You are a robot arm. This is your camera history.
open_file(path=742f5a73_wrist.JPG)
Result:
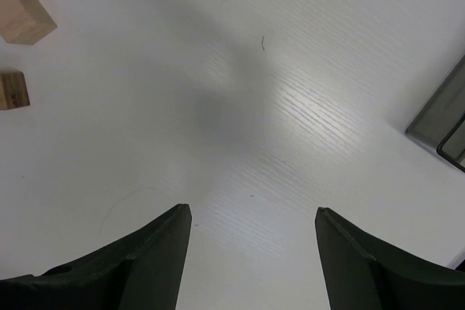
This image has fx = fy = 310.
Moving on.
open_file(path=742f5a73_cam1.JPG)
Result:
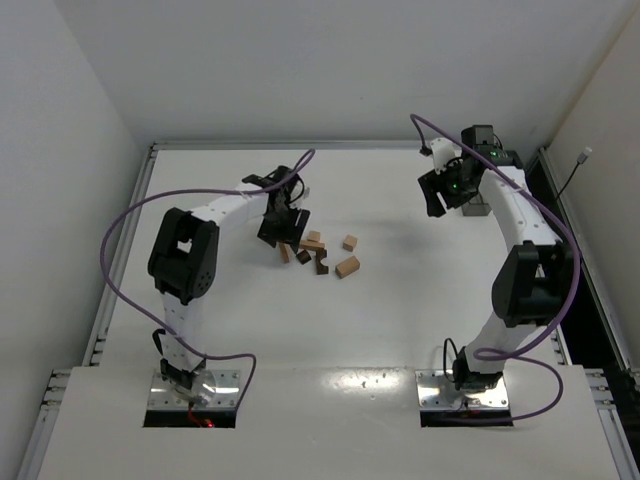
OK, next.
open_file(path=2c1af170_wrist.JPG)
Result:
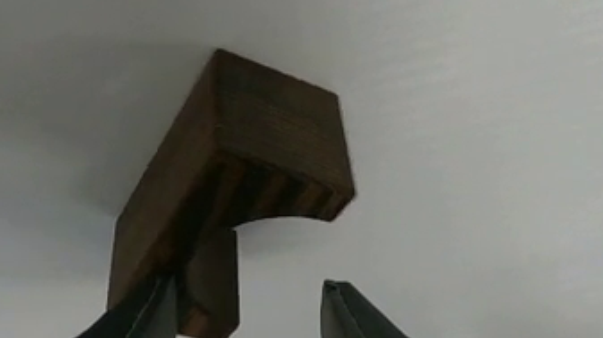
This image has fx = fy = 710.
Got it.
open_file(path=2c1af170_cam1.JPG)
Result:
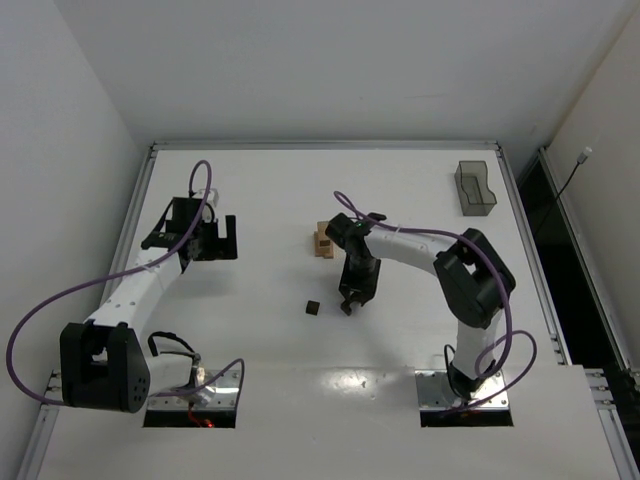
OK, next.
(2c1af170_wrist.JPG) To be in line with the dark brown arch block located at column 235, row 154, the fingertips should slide 0.1 cm left.
